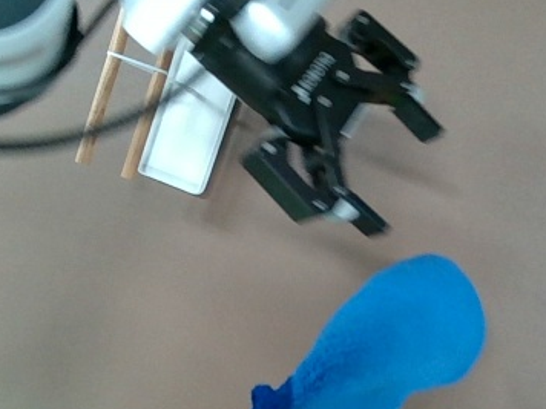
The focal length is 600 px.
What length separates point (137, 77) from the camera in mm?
795

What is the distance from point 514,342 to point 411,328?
1.255ft

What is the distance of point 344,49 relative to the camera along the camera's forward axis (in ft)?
1.16

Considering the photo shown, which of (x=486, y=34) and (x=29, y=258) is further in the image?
(x=29, y=258)

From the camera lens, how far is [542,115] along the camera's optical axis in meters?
0.54

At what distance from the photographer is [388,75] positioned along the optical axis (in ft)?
1.25

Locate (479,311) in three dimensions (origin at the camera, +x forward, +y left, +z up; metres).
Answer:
(0.216, -0.077, -0.040)

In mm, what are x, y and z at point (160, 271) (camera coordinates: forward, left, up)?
(736, 137, -84)

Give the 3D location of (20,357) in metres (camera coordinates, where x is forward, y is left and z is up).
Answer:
(0.836, 0.350, -0.214)

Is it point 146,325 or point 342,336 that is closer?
point 342,336

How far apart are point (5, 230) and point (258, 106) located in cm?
67.2

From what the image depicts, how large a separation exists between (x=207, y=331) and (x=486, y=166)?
361 millimetres

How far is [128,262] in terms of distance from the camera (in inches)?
30.06

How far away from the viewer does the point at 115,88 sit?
81.2cm

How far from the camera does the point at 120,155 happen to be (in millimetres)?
793

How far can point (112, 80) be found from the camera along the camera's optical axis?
67.8 cm

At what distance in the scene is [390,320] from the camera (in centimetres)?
19.5

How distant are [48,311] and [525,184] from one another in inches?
24.86

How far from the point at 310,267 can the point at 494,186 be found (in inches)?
8.18

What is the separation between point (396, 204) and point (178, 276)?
0.925 ft

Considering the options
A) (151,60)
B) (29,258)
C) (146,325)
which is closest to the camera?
(146,325)

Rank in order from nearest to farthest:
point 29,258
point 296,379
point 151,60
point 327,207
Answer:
1. point 296,379
2. point 327,207
3. point 151,60
4. point 29,258

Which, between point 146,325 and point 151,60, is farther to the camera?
point 151,60
